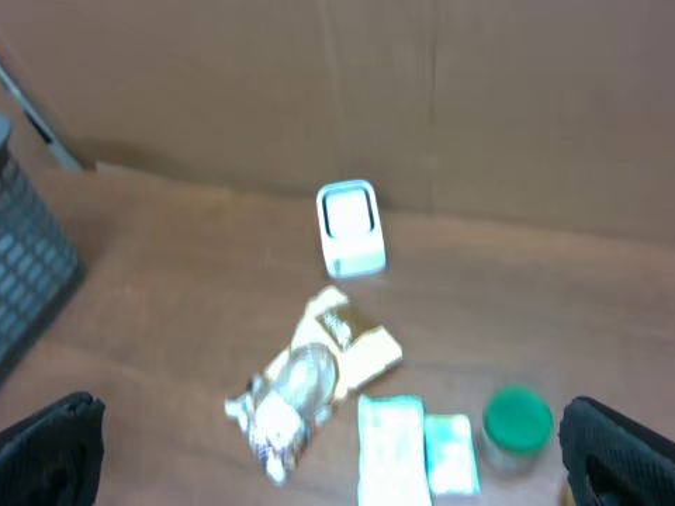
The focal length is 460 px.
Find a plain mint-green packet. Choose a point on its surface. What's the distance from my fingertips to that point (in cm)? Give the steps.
Where the fingertips would meet: pixel (342, 418), depth ~ 9.5 cm
Plain mint-green packet: pixel (452, 468), depth ~ 48.3 cm
Forward = object depth - fingertip depth = 48.3 - 9.5 = 38.8 cm
Right of the fingertips ~ 11.6 cm
Down from the fingertips ~ 19.7 cm
Straight-line distance = sqrt(forward**2 + right**2 + down**2) = sqrt(38.8**2 + 11.6**2 + 19.7**2) = 45.0 cm
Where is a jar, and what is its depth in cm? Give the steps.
Location: (518, 419)
Edges: (483, 431), (550, 431)
Size in pixels = 550 - 483 = 67 px
Real size ~ 6.4 cm
Distance = focal length * real size / size in pixels = 460 * 6.4 / 67 = 43.9 cm
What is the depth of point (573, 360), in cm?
56.9
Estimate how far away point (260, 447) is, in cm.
53.6
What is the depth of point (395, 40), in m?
0.560
